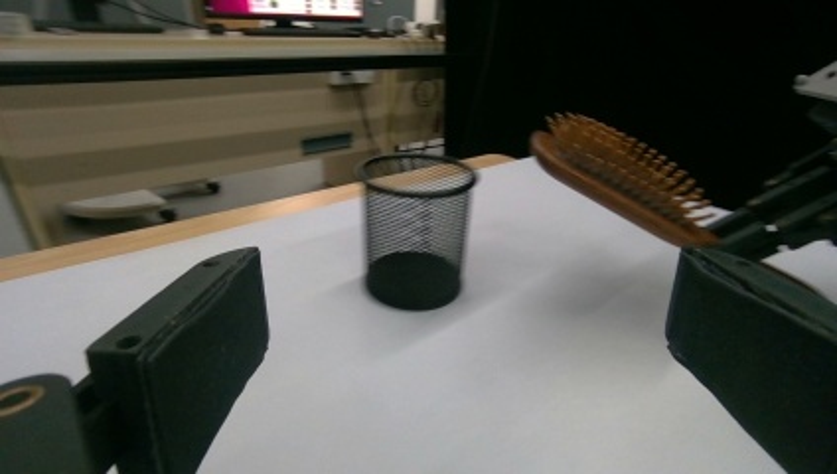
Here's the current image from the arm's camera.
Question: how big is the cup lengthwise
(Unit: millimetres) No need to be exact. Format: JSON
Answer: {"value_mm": 123}

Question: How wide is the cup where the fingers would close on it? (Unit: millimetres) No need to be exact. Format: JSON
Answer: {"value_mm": 73}

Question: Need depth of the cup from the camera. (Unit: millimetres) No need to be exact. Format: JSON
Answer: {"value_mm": 293}

